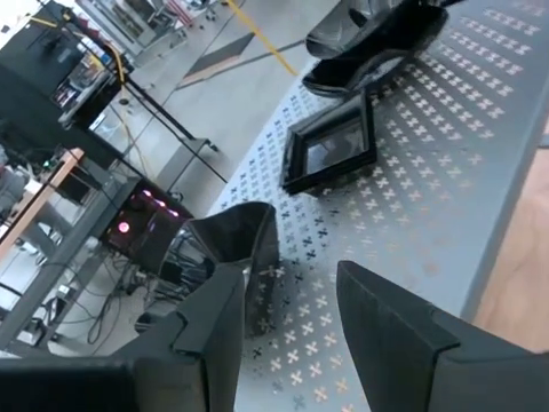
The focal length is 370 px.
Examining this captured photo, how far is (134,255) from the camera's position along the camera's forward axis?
2230 mm

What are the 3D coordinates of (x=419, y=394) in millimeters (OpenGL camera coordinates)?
(24, -32, -63)

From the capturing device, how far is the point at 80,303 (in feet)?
8.84

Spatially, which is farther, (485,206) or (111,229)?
(111,229)

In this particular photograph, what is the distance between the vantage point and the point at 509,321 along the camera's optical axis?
275 mm

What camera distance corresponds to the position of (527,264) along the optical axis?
29.1 cm

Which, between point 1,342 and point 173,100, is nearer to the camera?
point 1,342

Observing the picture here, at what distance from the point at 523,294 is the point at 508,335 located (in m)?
0.03

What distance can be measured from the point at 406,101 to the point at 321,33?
0.389 ft

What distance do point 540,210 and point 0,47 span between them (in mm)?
2715

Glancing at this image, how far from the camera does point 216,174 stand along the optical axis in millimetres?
2642

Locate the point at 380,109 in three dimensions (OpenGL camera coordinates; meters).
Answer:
(0.073, 0.067, -0.262)

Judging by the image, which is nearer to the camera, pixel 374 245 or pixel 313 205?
pixel 374 245

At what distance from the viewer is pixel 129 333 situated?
6.952 feet

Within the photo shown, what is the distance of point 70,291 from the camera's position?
2438 mm

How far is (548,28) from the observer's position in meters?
0.21

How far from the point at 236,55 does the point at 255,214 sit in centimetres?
419.7

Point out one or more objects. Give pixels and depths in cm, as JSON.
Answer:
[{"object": "tall plate", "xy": [239, 245], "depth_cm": 23.3}]
